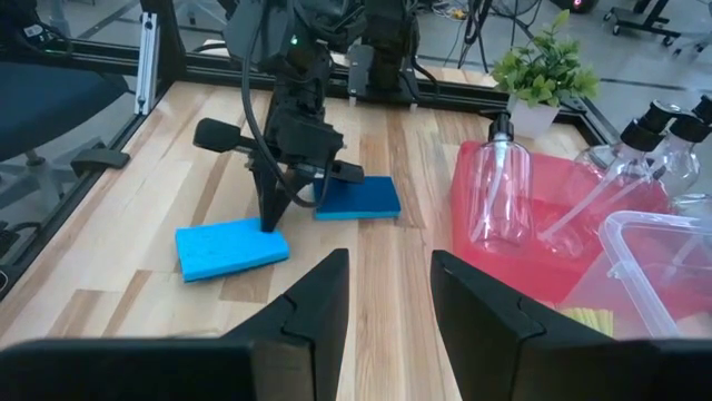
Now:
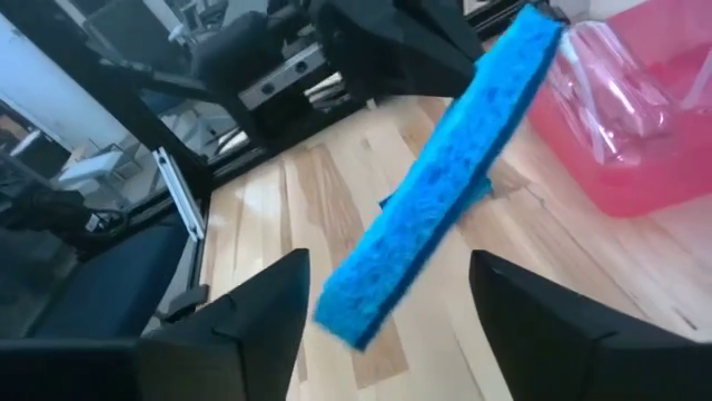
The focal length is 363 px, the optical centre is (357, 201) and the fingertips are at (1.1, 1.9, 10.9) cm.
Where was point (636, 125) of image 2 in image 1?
[505, 229]
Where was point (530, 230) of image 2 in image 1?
[404, 261]
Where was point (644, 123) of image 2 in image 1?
[509, 230]
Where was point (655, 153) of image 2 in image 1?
[505, 252]
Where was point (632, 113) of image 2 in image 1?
[507, 220]
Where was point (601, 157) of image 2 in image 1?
[475, 237]
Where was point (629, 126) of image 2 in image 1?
[500, 227]
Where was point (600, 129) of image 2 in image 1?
[486, 219]
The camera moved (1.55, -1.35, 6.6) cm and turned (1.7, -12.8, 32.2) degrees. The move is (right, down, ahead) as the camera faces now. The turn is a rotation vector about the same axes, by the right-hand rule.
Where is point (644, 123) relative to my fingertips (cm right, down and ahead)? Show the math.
In image 1: (509, 230)
Lens distortion: small, but the point shifts too little to triangulate reliably
Estimated depth ~ 26.6 cm
Right of the camera ~ 21.4 cm
Down from the camera ~ -5.9 cm
Offset = (right, down, depth) - fingertips = (21.4, -5.9, 26.6) - (1.1, 1.9, 10.9) = (20.3, -7.8, 15.7) cm
Between the fingers? no
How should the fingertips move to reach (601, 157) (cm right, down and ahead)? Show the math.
In image 1: (475, 237)
Lens distortion: small, but the point shifts too little to triangulate reliably
Estimated depth ~ 28.3 cm
Right of the camera ~ 19.3 cm
Down from the camera ~ -3.5 cm
Offset = (right, down, depth) - fingertips = (19.3, -3.5, 28.3) - (1.1, 1.9, 10.9) = (18.2, -5.4, 17.4) cm
Between the fingers? no
